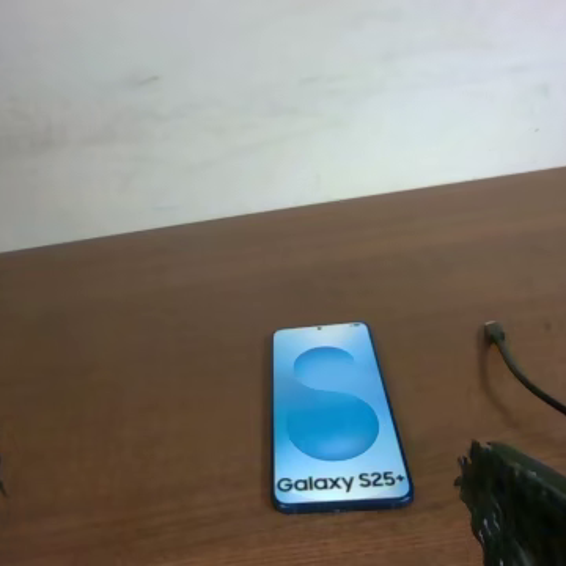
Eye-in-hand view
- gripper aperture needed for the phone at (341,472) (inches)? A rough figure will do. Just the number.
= 3
